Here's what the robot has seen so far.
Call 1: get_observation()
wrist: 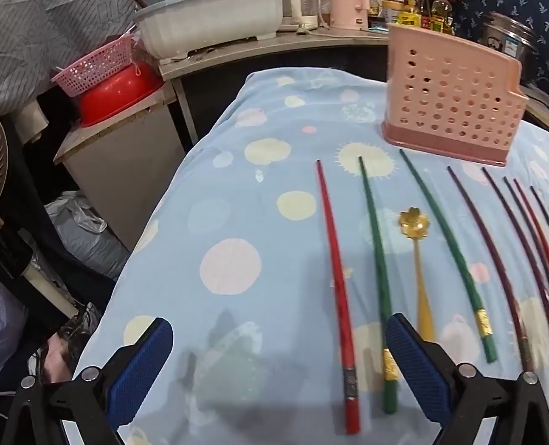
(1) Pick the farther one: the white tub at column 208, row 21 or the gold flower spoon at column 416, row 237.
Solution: The white tub
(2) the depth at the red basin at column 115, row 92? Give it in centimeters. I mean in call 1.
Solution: Approx. 55.2 centimeters
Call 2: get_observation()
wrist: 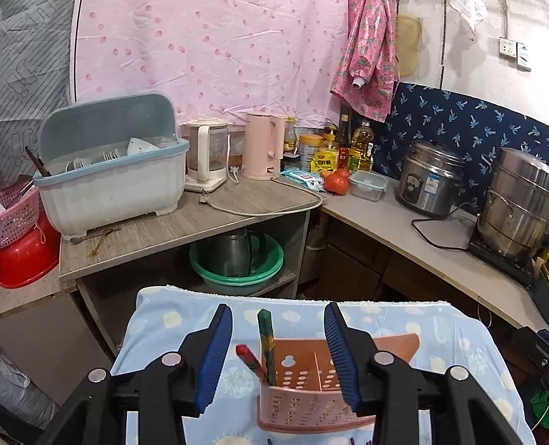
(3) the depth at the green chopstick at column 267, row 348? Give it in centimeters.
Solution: Approx. 16.6 centimeters
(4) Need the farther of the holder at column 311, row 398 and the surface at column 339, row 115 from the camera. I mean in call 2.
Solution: The surface at column 339, row 115
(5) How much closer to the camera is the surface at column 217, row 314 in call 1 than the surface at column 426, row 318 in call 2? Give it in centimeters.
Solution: 27.6 centimeters
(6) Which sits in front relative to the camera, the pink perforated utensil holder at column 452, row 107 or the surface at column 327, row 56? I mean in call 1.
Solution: The pink perforated utensil holder at column 452, row 107
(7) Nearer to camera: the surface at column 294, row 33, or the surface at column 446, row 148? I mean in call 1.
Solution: The surface at column 446, row 148
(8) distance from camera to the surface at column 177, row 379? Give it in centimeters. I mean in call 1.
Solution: Approx. 13.0 centimeters
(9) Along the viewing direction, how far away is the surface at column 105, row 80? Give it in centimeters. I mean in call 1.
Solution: Approx. 53.4 centimeters
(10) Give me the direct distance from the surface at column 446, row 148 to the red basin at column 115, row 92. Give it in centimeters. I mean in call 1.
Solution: Approx. 75.4 centimeters
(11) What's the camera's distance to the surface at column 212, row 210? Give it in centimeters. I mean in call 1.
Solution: Approx. 23.0 centimeters
